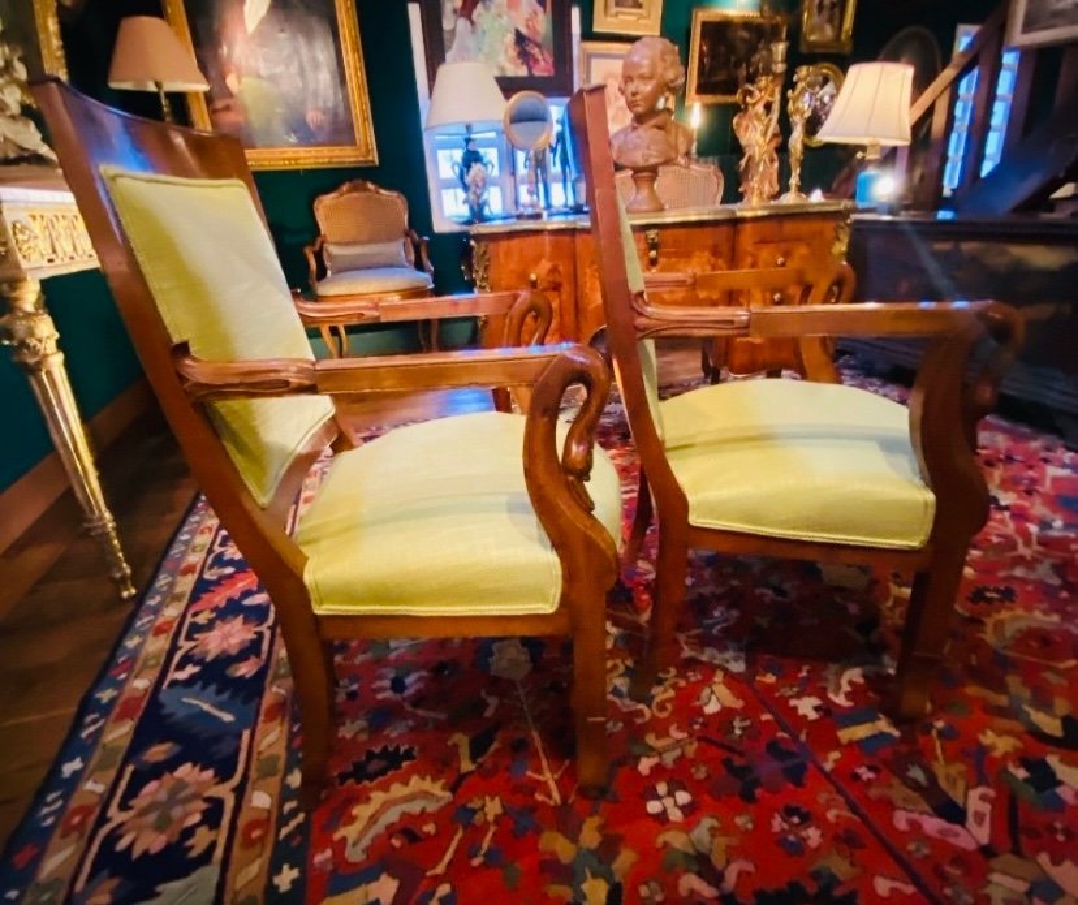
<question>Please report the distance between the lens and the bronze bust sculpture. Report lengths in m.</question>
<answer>2.06 metres</answer>
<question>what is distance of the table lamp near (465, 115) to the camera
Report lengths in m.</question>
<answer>2.65 metres</answer>
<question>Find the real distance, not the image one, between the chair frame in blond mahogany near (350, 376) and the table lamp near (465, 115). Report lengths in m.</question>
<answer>2.13 metres</answer>
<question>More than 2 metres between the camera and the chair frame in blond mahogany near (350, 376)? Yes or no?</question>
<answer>no</answer>
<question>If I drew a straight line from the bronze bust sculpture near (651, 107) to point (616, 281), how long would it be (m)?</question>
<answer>1.33 metres</answer>
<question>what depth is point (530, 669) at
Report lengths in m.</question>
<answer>1.25 metres</answer>
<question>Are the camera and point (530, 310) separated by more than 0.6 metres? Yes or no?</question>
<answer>yes</answer>
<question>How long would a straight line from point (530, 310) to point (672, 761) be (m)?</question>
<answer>0.75 metres</answer>
